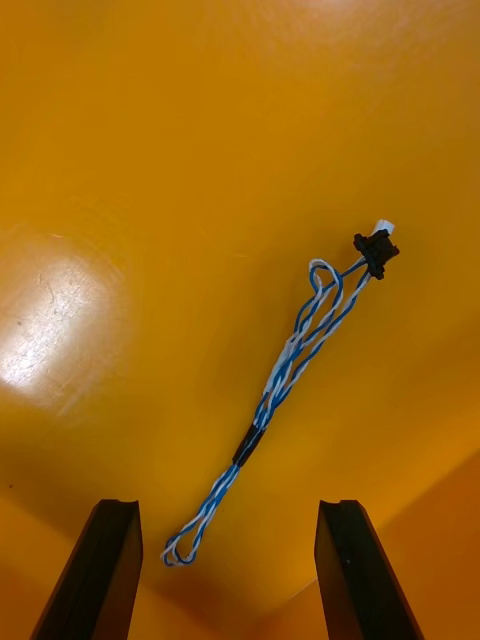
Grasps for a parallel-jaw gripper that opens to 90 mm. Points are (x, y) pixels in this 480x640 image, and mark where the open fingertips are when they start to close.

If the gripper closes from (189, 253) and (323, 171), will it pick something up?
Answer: No

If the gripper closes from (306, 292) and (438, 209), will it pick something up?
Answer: Yes

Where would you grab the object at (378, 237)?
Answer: [[324, 273], [416, 223]]

